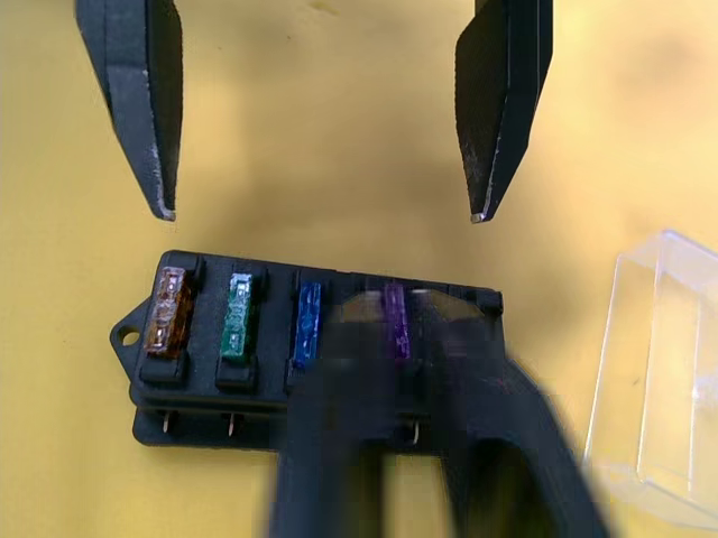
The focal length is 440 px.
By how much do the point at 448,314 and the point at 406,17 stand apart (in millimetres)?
169

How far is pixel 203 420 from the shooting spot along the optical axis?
0.359 feet

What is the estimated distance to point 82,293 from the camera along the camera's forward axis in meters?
0.124

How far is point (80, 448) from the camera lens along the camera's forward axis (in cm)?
11.0

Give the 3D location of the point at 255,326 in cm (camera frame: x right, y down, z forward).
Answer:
(-2.6, 1.6, 10.9)

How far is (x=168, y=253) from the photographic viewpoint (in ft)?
0.359

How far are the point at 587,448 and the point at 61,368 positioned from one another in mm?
157

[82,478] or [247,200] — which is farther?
[247,200]

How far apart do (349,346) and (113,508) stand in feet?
0.271

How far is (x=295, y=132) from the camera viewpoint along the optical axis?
0.533 feet

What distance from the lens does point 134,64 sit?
85 mm

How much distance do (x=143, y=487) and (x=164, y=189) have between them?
76mm

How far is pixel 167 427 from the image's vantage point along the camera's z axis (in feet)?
0.347

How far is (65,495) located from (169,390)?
40mm

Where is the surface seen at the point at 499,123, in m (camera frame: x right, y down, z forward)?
(0.033, -0.032, 0.102)

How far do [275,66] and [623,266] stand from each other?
0.520 feet

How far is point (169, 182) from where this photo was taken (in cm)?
9.8

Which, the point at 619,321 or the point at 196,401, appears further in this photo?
the point at 619,321

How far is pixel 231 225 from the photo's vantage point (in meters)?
0.143

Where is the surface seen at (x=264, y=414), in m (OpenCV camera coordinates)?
(-0.023, 0.036, 0.104)

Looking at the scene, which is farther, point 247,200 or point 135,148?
point 247,200
